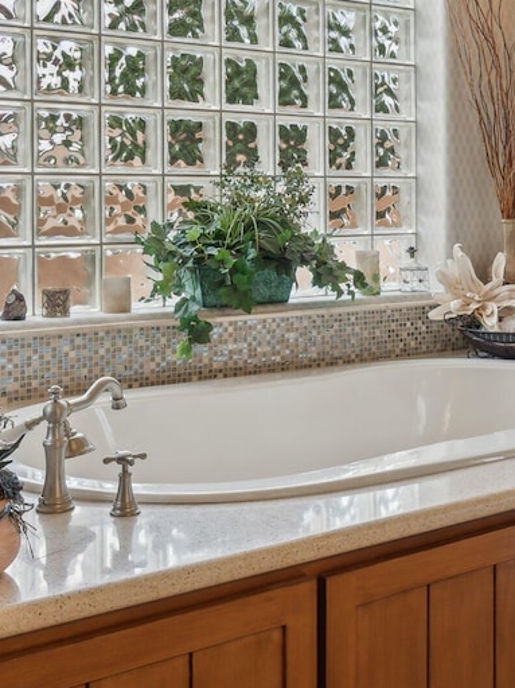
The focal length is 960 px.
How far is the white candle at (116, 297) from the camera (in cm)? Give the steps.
Opposite edges: (116, 275), (116, 315)
Actual size ≈ 11.5 cm
Size in pixels = 315 - 275 = 40 px
Distance = focal length * actual size / size in pixels = 960 * 11.5 / 40 = 276.0 cm
